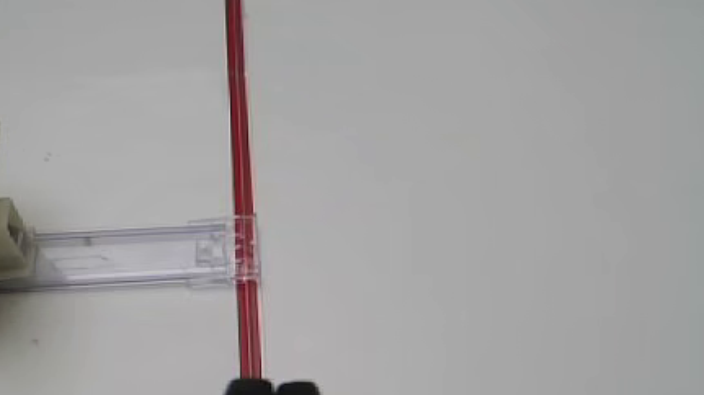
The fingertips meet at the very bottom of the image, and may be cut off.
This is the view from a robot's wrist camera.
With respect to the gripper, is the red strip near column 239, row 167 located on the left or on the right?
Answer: left
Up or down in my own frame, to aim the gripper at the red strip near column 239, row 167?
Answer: down
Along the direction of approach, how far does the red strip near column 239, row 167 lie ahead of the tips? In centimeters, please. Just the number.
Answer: 26.9
